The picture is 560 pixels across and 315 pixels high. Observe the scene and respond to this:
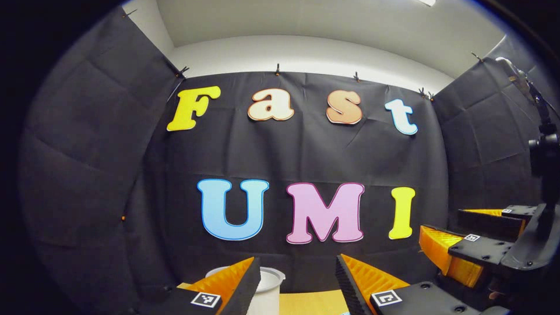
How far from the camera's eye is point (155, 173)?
83.7 centimetres

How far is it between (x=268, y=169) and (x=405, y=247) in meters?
0.804

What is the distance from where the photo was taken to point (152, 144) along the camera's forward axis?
2.905 ft

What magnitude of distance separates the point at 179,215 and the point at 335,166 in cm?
76.9

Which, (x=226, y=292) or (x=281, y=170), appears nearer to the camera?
(x=226, y=292)

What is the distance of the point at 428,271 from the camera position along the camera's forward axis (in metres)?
0.587

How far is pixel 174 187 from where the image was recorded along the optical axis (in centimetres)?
79.8

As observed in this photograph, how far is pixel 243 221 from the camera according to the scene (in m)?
0.741

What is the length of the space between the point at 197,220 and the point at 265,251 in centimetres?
34.6

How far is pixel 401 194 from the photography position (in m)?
0.740

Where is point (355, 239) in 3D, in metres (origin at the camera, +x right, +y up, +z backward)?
(0.321, -0.393, -0.681)

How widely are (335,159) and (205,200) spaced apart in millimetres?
618

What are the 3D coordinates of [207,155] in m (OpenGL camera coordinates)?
(-0.352, 0.017, -0.855)

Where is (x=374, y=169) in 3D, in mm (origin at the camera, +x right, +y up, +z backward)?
(437, -53, -785)

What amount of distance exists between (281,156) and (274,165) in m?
0.051

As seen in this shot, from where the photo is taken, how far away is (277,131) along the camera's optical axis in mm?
862

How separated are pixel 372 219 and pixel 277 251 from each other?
0.450 m

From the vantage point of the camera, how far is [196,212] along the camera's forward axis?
0.761 metres

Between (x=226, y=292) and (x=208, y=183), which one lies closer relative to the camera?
(x=226, y=292)

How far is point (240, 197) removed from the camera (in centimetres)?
77.5
